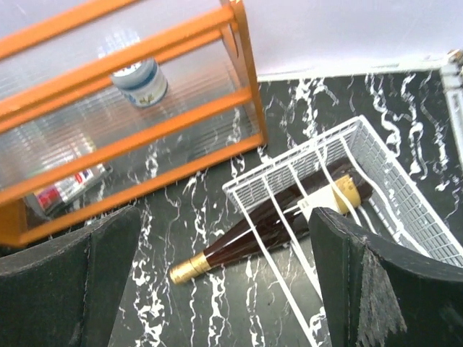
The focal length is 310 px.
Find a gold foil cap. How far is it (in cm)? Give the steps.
Location: (194, 267)
Edge pixels: (171, 279), (206, 260)
Size in pixels = sqrt((206 - 171)**2 + (279 - 260)**2) = 40 px
True size ~ 6.1 cm
Depth = focal length * true size / size in pixels = 310 * 6.1 / 40 = 47.3 cm
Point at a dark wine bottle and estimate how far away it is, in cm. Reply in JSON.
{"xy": [235, 246], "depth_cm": 46.1}
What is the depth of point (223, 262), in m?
0.472
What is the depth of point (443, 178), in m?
0.499
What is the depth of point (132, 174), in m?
0.591
